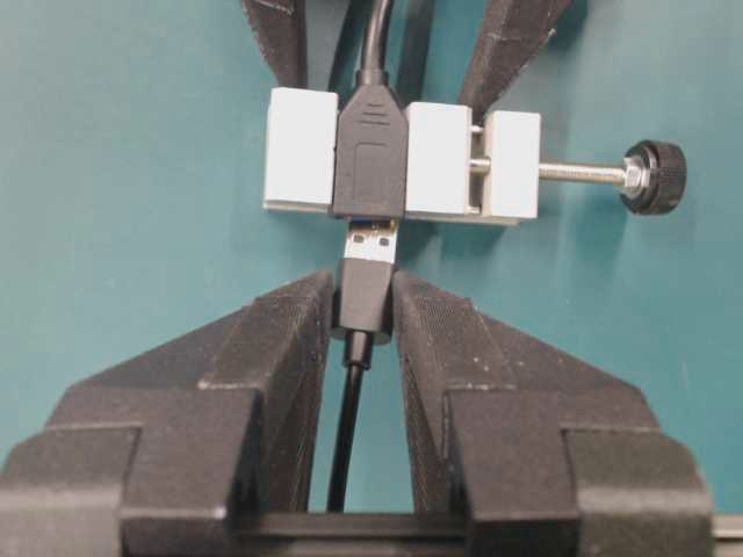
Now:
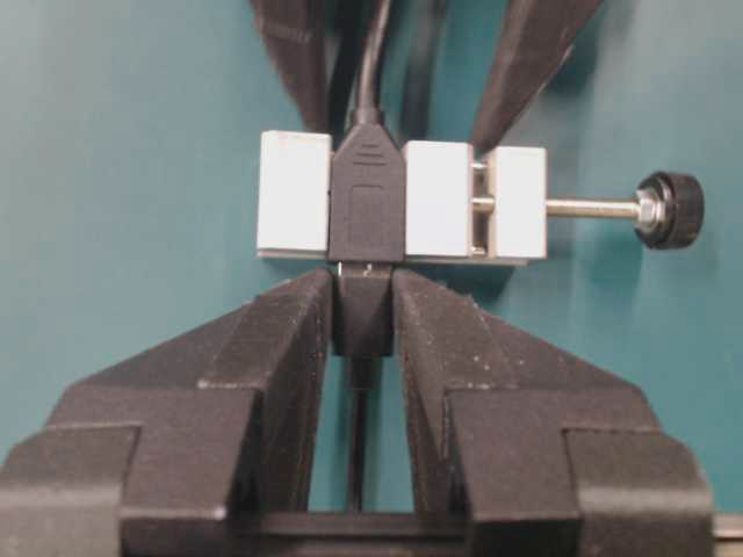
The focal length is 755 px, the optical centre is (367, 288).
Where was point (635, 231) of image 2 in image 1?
[621, 196]
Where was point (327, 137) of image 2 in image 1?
[335, 96]
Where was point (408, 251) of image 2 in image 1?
[407, 207]
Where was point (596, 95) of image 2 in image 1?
[589, 62]
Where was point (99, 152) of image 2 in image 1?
[108, 103]
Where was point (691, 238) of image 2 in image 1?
[672, 204]
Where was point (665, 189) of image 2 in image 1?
[651, 157]
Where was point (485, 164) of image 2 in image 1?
[482, 127]
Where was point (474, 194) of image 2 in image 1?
[471, 156]
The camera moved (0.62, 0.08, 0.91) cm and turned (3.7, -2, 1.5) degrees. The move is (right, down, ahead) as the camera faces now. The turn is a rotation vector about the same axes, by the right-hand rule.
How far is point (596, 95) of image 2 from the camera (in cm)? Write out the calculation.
Match in image 1: (589, 62)
Lens distortion: small
With the camera's turn undone = (589, 62) rotated by (-3.7, 2, -1.5) degrees = (608, 106)
Disparity in x = 608 − 596 = 12 px
Pixels from centre = 608 − 367 = 241 px
Depth = (focal length × move right − pixels from centre × move ahead) ÷ disparity = (755 × 0.62 − 241 × 0.91) ÷ 12 = (468.1 − 219.31) ÷ 12 = 248.79 ÷ 12 = 20.7 cm
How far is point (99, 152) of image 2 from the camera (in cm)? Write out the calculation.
Match in image 1: (108, 103)
Lens distortion: small
With the camera's turn undone = (108, 103) rotated by (-3.7, 2, -1.5) degrees = (136, 162)
Disparity in x = 136 − 99 = 37 px
Pixels from centre = 136 − 367 = -231 px
Depth = (focal length × move right − pixels from centre × move ahead) ÷ disparity = (755 × 0.62 − (-231) × 0.91) ÷ 37 = (468.1 − (-210.21)) ÷ 37 = 678.31 ÷ 37 = 18.3 cm
